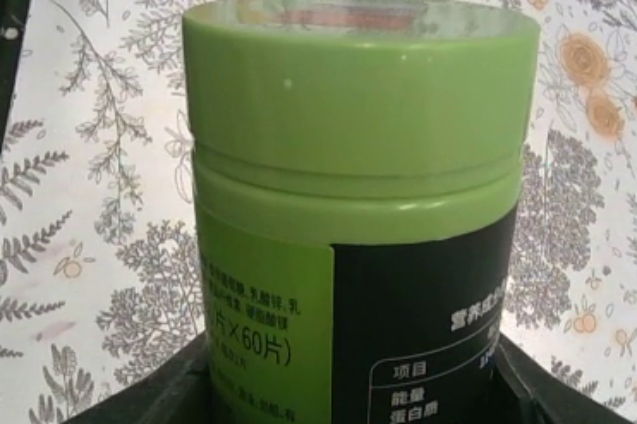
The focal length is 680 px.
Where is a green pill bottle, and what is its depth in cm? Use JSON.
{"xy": [361, 122], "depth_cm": 7.7}
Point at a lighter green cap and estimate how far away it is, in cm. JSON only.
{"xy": [371, 88], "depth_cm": 7.5}
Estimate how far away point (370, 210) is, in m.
0.082
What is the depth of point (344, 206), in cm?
8.2
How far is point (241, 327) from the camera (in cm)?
9.6
